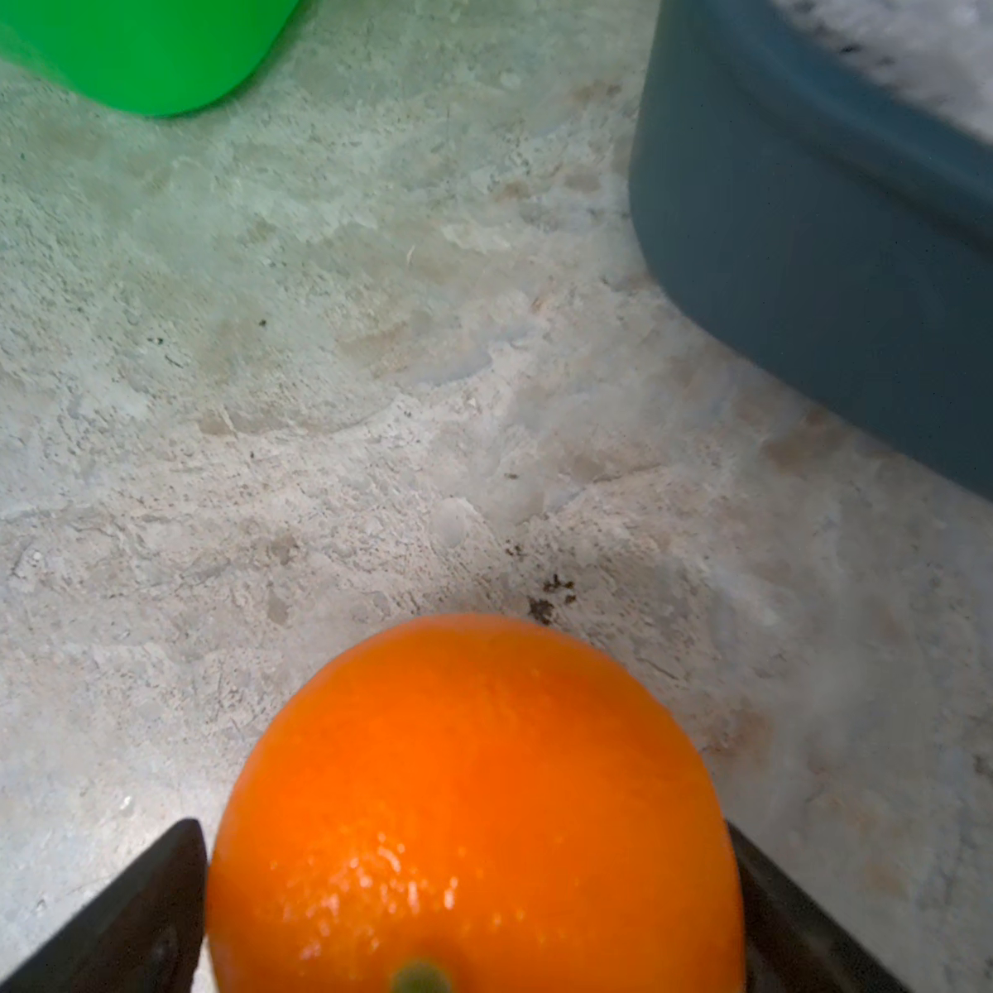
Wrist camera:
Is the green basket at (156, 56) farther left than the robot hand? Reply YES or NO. YES
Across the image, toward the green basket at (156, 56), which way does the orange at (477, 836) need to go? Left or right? left
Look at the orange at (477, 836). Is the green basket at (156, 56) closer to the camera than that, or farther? farther
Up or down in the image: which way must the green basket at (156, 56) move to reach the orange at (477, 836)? down
